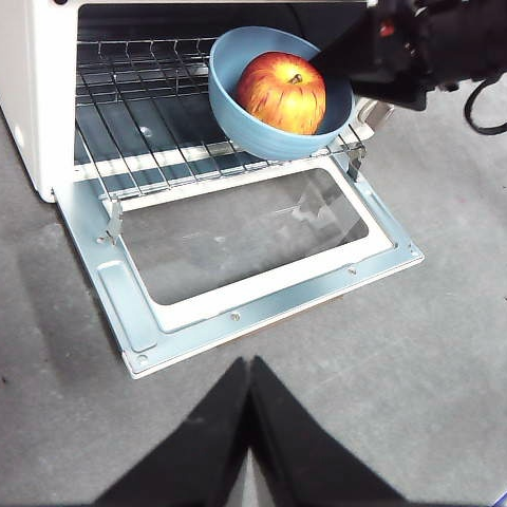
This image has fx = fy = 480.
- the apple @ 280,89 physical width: 7cm
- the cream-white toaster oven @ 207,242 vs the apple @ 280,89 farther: the cream-white toaster oven
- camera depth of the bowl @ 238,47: 40cm
